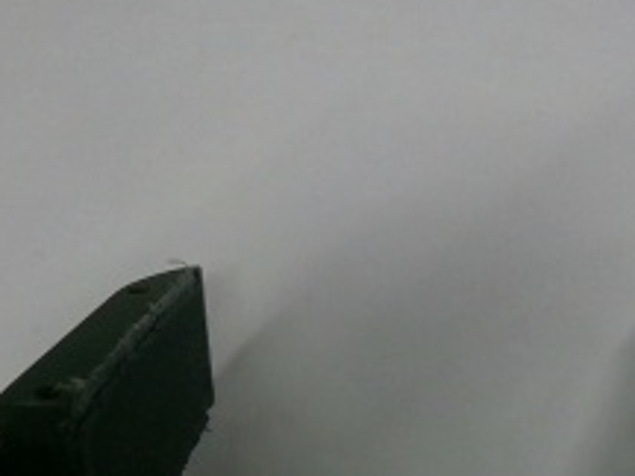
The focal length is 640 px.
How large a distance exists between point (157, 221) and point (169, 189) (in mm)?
11

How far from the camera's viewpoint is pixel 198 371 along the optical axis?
92 mm

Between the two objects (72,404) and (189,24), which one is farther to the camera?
(189,24)

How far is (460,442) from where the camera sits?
0.10m

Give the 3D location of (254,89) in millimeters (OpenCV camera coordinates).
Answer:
(-13, -32, 144)

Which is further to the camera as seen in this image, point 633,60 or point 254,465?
point 633,60

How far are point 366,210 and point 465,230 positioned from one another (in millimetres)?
20

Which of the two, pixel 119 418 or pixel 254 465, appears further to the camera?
pixel 254 465

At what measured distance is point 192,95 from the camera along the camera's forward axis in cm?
14.6

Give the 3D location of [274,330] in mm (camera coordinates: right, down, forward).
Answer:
(-7, 17, 117)

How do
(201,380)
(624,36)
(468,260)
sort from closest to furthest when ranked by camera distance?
(201,380) → (468,260) → (624,36)

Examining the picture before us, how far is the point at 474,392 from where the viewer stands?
0.10 meters

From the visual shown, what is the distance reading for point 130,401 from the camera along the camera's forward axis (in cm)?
7.4

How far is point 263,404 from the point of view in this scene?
10.9 centimetres

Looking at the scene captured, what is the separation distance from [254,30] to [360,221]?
0.06 metres

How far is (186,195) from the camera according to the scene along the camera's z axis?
0.13 metres

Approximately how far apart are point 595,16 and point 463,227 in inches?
2.59

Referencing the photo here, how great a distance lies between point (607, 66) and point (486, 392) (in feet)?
0.26

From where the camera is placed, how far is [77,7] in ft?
0.54

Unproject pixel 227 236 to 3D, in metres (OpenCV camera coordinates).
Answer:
(-0.017, 0.000, 0.128)

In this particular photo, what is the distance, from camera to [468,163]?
0.419 ft

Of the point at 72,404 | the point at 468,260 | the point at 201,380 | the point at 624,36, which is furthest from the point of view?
the point at 624,36

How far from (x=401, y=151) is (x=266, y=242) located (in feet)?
0.11
